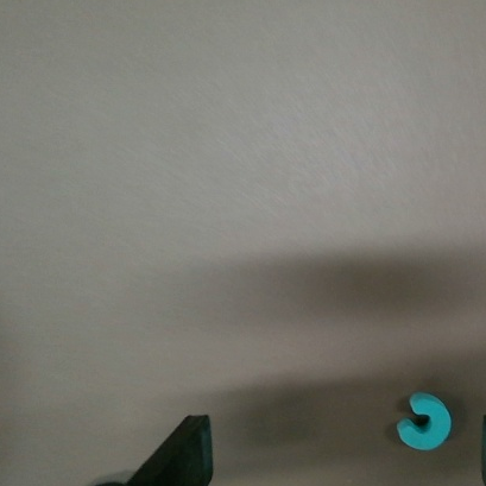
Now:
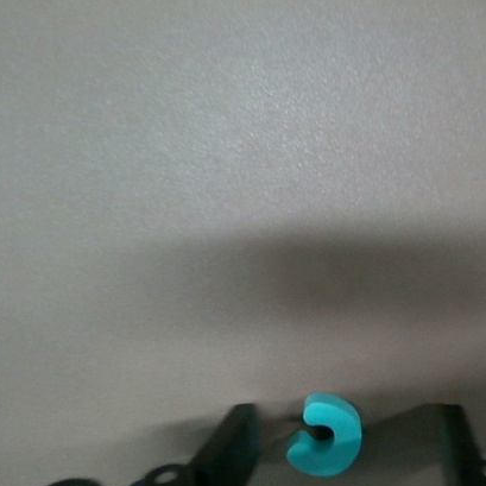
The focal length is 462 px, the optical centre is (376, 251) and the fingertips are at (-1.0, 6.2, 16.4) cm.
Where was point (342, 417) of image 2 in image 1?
[436, 408]
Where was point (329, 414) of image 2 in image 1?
[428, 406]
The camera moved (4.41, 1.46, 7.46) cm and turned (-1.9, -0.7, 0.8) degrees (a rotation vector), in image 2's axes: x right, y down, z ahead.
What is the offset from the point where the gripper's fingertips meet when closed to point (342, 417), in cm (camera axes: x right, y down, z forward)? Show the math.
In image 1: (436, 408)
Lens distortion: small
With the camera's turn undone = (436, 408) rotated by (1.9, 0.7, -0.8) degrees = (443, 390)
Parallax in x = 443 - 342 = 101 px
Pixels from centre = 443 - 376 = 67 px
Depth = (focal length * move right - pixels from centre * move ahead) / parallax = (462 * 4.41 - 67 * 7.46) / 101 = (2037.42 - 499.82) / 101 = 1537.6 / 101 = 15.2 cm
Right of the camera = (x - centre x) * depth / focal length = (342 - 376) * 15.2 / 462 = -1.1 cm
Down from the camera = (y - centre y) * depth / focal length = (417 - 251) * 15.2 / 462 = 5.5 cm
From the fingertips = (right, down, depth) - fingertips = (-1.1, 5.5, 15.2) - (-1.0, 6.2, 16.4) = (-0.1, -0.7, -1.2) cm
Would closing now pinch that exact spot? yes
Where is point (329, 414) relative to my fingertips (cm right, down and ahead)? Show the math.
In image 1: (428, 406)
Lens distortion: small
With the camera's turn undone = (428, 406) rotated by (1.9, 0.7, -0.8) degrees = (435, 389)
Parallax in x = 435 - 329 = 106 px
Pixels from centre = 435 - 376 = 59 px
Depth = (focal length * move right - pixels from centre * move ahead) / parallax = (462 * 4.41 - 59 * 7.46) / 106 = (2037.42 - 440.14) / 106 = 1597.28 / 106 = 15.1 cm
Right of the camera = (x - centre x) * depth / focal length = (329 - 376) * 15.1 / 462 = -1.5 cm
Down from the camera = (y - centre y) * depth / focal length = (414 - 251) * 15.1 / 462 = 5.3 cm
From the fingertips = (right, down, depth) - fingertips = (-1.5, 5.3, 15.1) - (-1.0, 6.2, 16.4) = (-0.5, -0.9, -1.3) cm
Would closing now pinch that exact spot? yes
